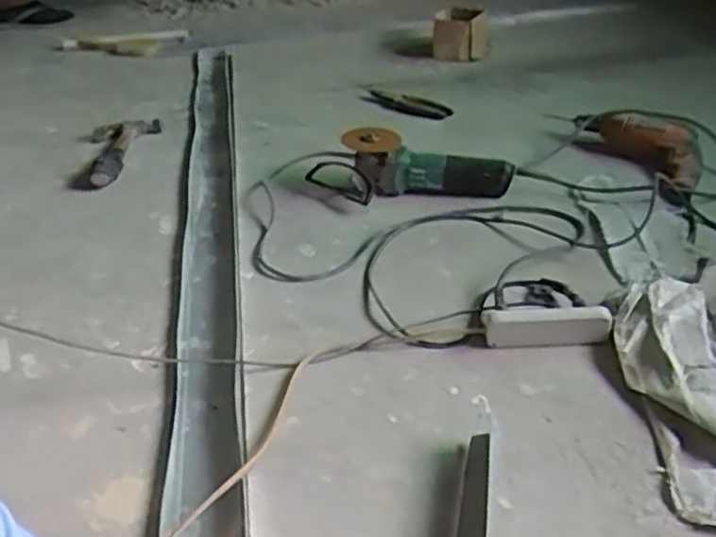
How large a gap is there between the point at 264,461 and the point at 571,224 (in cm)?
61.6

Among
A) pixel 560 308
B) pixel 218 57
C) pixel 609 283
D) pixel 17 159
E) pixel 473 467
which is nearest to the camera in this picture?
pixel 473 467

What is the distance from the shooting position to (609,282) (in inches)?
40.30

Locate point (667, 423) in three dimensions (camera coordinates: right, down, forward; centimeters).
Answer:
(32.1, 16.0, 77.3)

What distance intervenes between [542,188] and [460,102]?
0.439m

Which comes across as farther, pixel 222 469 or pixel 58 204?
pixel 58 204

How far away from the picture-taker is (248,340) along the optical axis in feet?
3.136

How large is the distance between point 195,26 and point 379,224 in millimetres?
1477

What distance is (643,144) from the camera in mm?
1367

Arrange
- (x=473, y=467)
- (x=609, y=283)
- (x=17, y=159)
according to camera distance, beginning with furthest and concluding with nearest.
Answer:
(x=17, y=159)
(x=609, y=283)
(x=473, y=467)

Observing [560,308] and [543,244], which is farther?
[543,244]

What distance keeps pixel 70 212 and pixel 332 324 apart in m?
0.576

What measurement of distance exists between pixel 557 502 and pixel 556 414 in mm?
117

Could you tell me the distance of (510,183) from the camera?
4.097 feet

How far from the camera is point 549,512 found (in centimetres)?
69.8

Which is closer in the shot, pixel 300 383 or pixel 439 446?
pixel 439 446

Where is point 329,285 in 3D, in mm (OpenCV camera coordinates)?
(-40, 23, 1040)

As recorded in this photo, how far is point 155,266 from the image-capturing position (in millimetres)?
1100

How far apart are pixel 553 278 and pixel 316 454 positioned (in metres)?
0.441

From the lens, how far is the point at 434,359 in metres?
0.898

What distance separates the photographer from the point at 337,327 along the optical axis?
3.131 feet

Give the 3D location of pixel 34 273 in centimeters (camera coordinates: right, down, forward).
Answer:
(-49.2, 0.8, 113.3)

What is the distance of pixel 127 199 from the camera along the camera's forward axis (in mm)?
1286
